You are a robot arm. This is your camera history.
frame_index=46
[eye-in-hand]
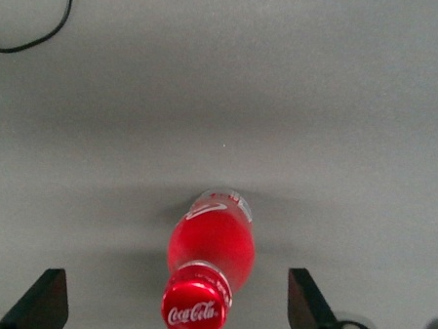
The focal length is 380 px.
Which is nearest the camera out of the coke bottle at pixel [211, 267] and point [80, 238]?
coke bottle at pixel [211, 267]
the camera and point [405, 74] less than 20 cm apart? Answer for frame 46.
No
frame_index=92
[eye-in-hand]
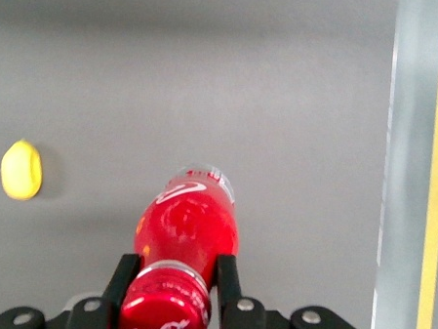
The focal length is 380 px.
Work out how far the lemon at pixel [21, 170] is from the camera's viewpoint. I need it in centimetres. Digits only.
53.8
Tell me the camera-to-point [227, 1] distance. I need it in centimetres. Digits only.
58.0
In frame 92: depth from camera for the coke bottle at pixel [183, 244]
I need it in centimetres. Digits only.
15.2
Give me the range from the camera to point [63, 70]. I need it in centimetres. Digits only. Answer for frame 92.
56.9
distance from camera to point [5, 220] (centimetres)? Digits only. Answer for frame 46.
34.2
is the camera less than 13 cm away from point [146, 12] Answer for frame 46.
No
